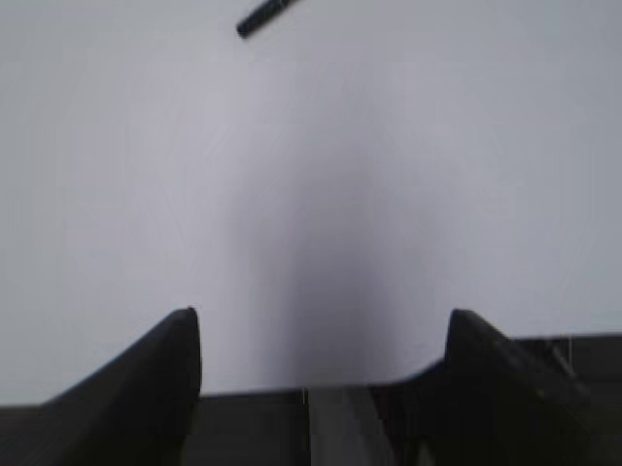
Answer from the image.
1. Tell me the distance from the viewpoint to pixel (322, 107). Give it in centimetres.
I'd estimate 26.9 cm.
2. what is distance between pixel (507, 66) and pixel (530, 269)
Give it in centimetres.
Roughly 11.8 cm.
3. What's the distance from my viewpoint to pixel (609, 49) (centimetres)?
Approximately 27.6 cm.
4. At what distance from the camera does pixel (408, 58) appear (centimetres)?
That's 27.0 cm.
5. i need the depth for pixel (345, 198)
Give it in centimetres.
Depth: 27.4 cm.
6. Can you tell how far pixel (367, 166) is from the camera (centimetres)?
I'd say 27.3 cm.
